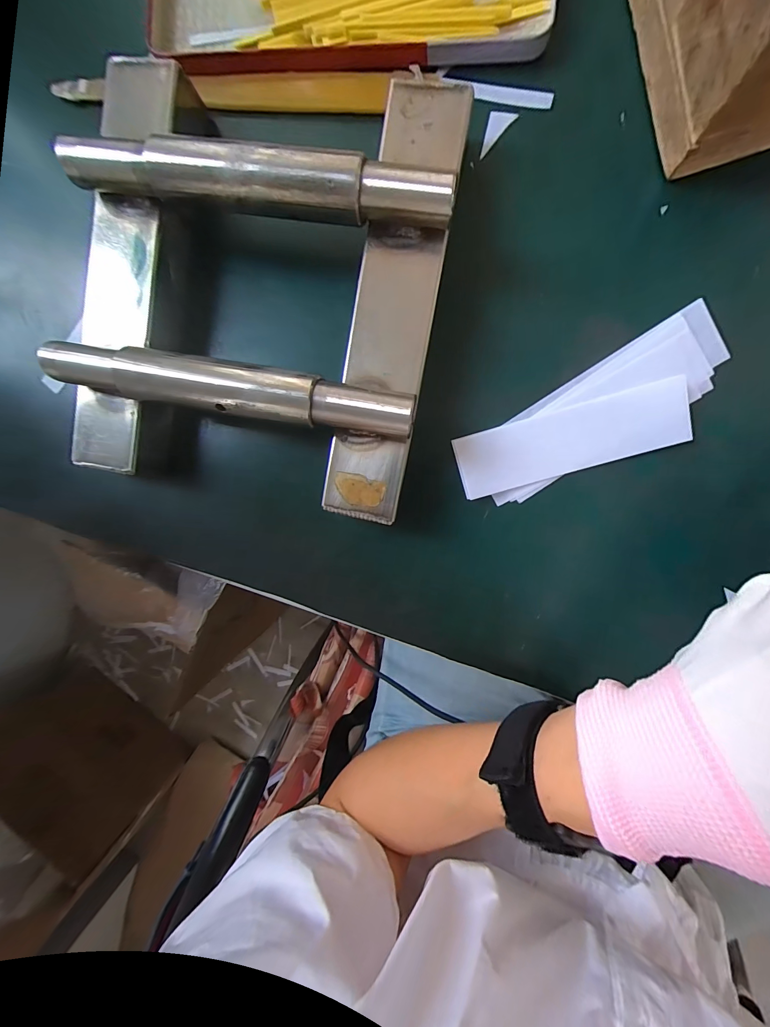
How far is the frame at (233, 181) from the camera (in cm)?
18.3
